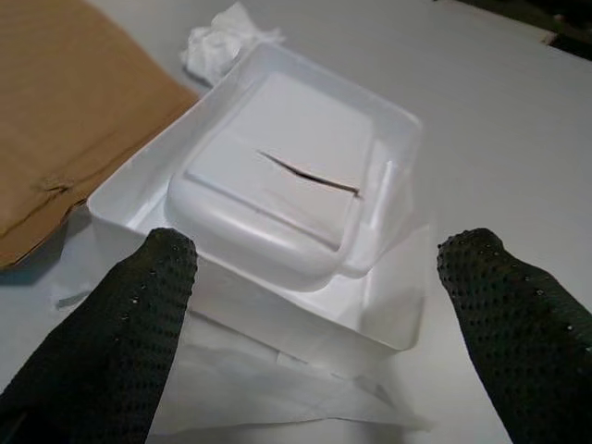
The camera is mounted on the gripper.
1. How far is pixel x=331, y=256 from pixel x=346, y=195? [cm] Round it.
3
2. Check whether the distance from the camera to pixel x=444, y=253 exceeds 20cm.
No.
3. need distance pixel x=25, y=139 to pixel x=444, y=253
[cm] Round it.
17
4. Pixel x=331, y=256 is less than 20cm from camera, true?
Yes.
